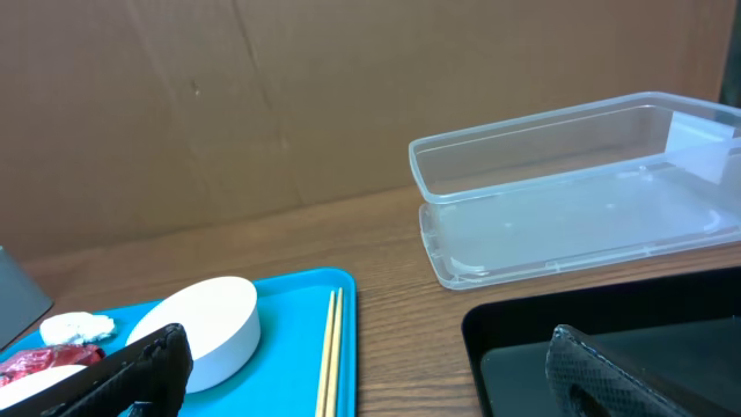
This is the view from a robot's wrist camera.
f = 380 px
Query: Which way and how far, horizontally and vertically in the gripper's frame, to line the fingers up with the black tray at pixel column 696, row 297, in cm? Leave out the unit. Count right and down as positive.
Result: (24.6, 10.6)
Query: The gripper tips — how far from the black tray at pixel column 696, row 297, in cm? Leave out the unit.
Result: 31.0
